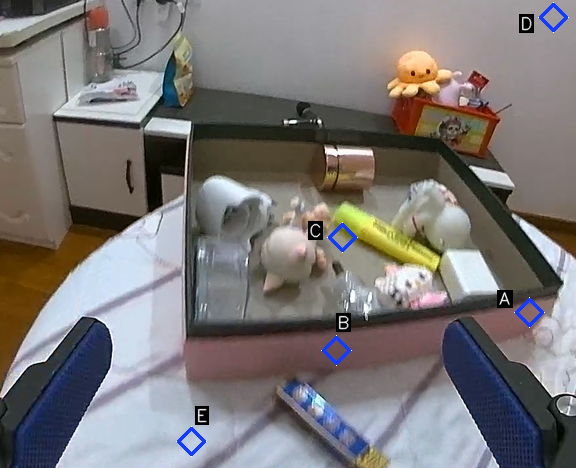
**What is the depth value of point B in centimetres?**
approximately 23.4 centimetres

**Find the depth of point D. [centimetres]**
approximately 111.3 centimetres

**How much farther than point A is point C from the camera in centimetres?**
approximately 8.6 centimetres

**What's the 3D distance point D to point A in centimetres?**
approximately 146.1 centimetres

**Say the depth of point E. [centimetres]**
approximately 20.0 centimetres

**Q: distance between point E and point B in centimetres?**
approximately 10.0 centimetres

